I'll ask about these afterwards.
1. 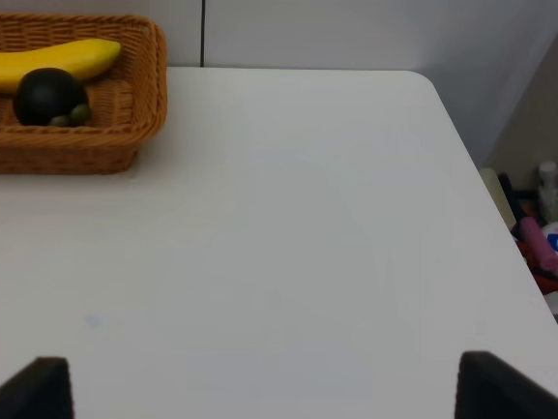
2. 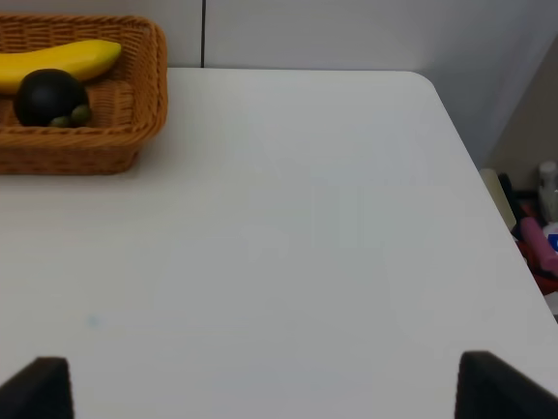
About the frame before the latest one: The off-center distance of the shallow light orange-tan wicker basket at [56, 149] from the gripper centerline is 6 in left.
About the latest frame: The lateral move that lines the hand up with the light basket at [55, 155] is 6 in left.
